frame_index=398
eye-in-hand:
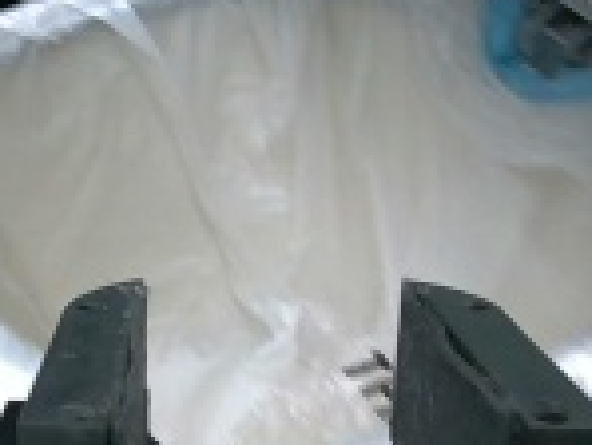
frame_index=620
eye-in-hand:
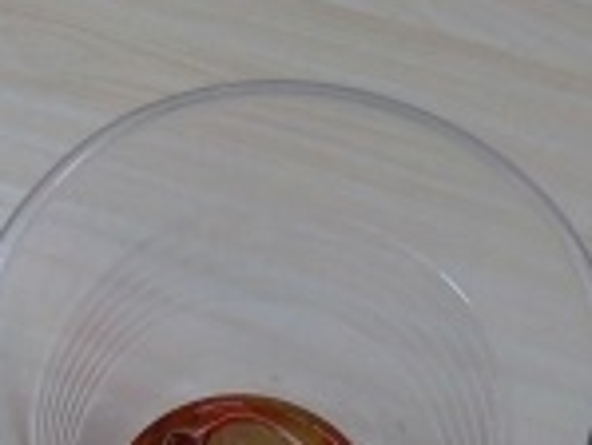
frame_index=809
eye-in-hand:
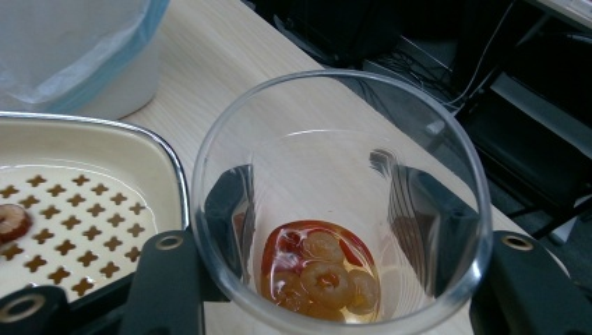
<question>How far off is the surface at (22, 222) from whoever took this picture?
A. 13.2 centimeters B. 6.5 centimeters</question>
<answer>A</answer>
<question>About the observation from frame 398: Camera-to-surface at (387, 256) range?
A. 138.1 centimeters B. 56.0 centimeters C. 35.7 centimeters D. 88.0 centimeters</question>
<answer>C</answer>
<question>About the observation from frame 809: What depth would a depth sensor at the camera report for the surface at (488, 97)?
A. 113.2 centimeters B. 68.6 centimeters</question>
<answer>A</answer>
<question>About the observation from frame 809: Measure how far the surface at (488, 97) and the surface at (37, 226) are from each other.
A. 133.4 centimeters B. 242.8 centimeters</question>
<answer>A</answer>
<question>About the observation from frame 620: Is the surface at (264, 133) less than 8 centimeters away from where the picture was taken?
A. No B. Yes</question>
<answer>A</answer>
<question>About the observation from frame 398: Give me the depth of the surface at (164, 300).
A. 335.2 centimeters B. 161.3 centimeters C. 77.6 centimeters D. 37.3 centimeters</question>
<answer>D</answer>
